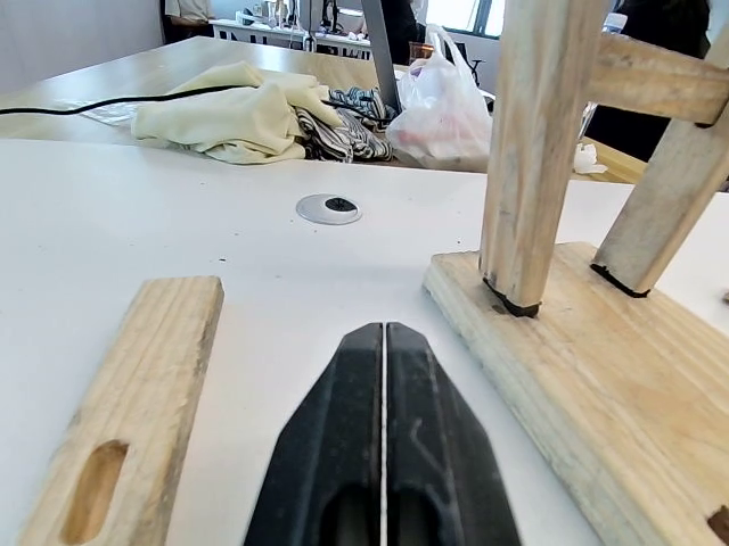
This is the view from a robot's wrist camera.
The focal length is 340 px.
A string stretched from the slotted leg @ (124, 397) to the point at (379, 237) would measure 20.3 cm.
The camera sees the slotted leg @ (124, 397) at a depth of 12.5 cm.
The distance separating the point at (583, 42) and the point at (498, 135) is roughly 4.2 cm.
